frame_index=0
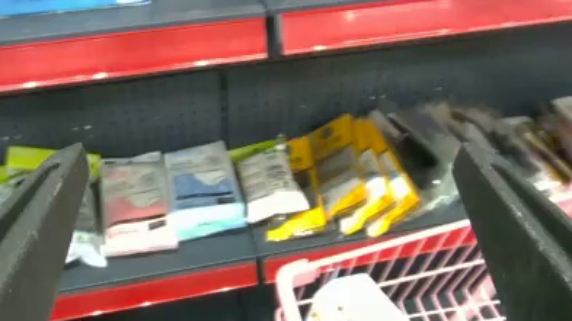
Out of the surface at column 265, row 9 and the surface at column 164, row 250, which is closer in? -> That would be the surface at column 265, row 9.
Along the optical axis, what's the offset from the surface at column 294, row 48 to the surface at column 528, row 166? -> 388 mm farther.
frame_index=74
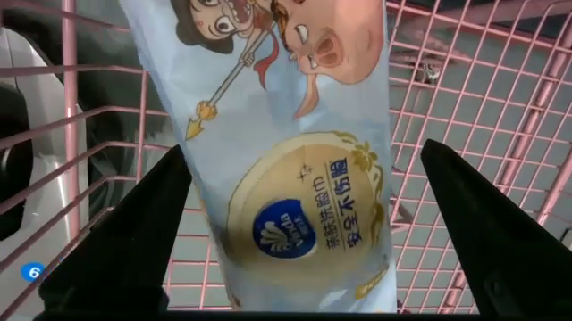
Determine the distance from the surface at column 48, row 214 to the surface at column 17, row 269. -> Close to 151 mm.
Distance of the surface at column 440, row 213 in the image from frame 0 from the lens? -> I'd say 807 mm.
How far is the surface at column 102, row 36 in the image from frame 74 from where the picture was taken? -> It's about 669 mm away.
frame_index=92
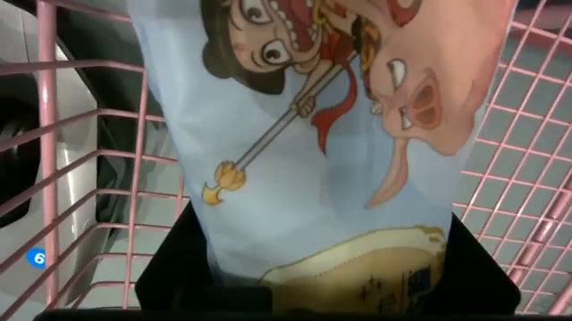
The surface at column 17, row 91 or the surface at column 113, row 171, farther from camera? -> The surface at column 113, row 171 is farther.
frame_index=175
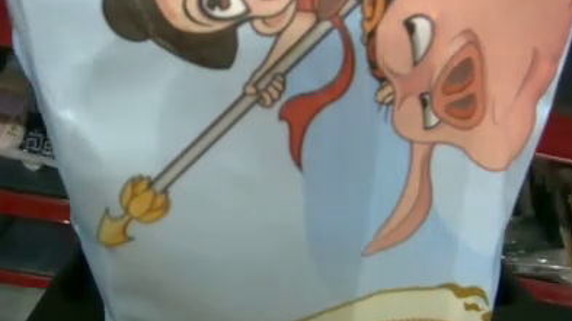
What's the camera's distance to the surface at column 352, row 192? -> The depth is 63 mm.
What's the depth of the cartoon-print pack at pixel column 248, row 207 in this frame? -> Its depth is about 61 mm.
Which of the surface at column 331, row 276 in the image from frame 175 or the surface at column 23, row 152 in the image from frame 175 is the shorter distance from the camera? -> I'd say the surface at column 331, row 276 in the image from frame 175.
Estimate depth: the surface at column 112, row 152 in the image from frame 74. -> Its depth is about 663 mm.
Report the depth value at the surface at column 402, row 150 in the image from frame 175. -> Estimated at 64 mm.
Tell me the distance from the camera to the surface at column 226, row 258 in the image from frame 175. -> Roughly 63 mm.
